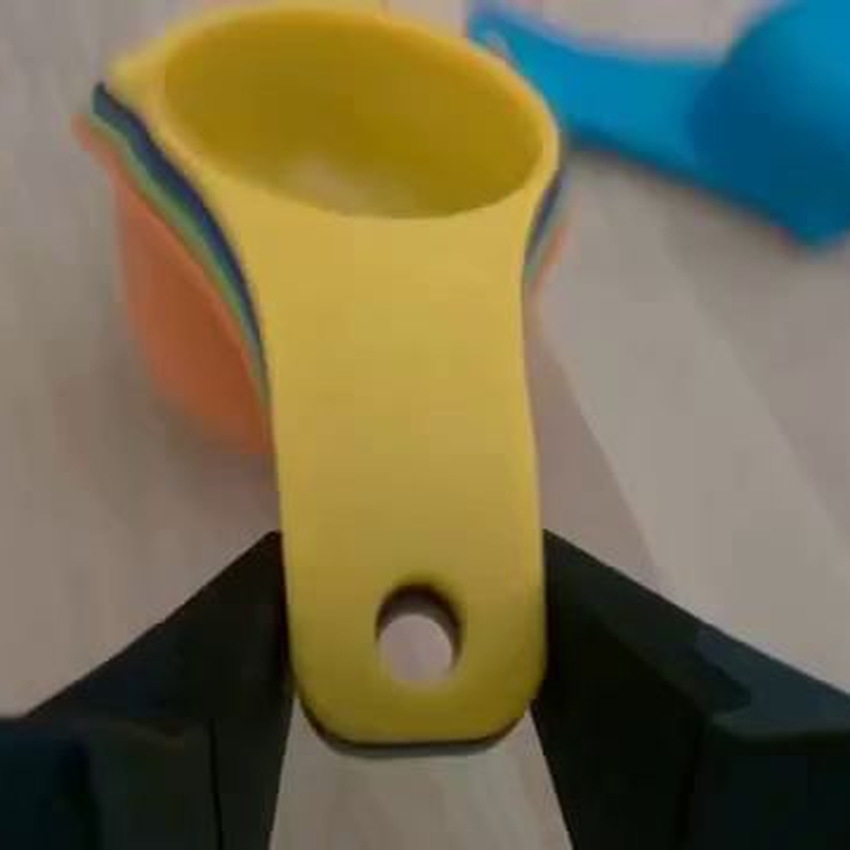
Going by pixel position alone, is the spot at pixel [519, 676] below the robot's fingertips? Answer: yes
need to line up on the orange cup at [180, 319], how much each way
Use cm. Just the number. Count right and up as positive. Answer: [-3.8, 2.3]
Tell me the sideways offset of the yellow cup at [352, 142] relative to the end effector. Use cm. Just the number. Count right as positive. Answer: -0.5
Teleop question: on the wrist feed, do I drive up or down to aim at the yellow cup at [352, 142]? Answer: up
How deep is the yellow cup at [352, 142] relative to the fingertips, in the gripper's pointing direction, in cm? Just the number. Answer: 5.4
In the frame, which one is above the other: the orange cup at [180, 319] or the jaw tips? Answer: the orange cup at [180, 319]
